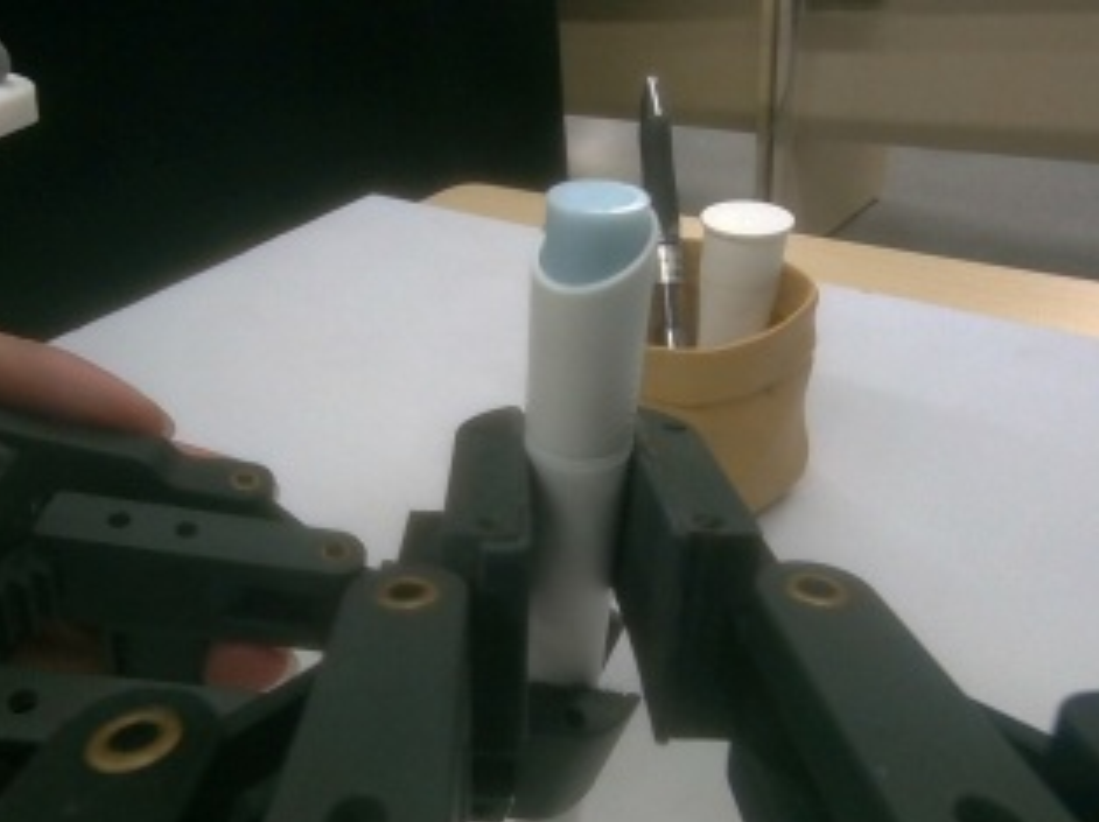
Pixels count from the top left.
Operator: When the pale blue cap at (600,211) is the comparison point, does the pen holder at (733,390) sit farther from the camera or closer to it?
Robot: Farther.
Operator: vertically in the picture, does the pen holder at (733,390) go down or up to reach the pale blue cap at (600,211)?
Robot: Up.
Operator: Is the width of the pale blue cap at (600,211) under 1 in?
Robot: Yes.
